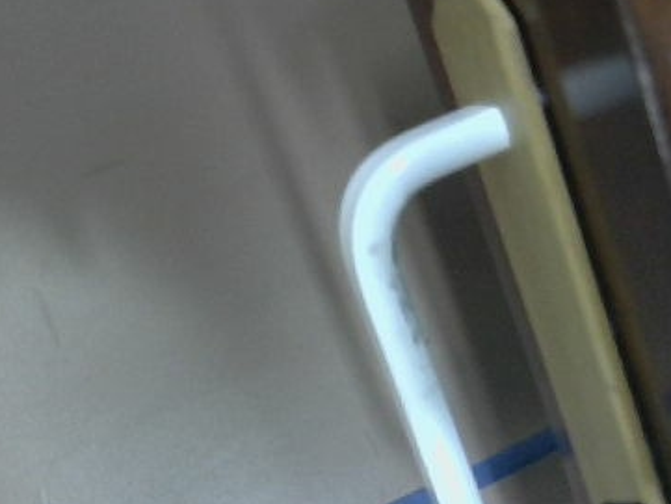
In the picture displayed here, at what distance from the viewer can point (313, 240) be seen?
294mm

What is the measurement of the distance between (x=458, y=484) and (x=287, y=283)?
0.501 ft

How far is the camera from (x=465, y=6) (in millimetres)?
141

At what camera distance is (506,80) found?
5.32 inches

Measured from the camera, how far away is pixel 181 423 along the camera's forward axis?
293mm

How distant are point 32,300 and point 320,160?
0.106 m

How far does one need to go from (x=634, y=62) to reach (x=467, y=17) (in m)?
0.044

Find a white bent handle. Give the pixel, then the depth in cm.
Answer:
[406,309], 14.2 cm

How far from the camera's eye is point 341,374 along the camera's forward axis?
1.000 ft

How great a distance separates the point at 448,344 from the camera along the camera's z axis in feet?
1.027

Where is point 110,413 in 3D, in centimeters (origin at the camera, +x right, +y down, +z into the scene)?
(-7.6, 5.4, 28.7)

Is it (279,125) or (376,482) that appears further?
(376,482)

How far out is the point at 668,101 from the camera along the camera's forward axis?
0.103 meters

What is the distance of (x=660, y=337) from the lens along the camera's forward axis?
12.8 centimetres

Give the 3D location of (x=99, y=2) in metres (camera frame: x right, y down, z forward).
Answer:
(-0.074, -0.079, 0.264)

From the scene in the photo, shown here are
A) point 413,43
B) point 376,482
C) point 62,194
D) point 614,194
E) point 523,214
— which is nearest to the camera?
point 614,194

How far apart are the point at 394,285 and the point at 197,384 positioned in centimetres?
16.7

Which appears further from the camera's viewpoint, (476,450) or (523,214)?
(476,450)
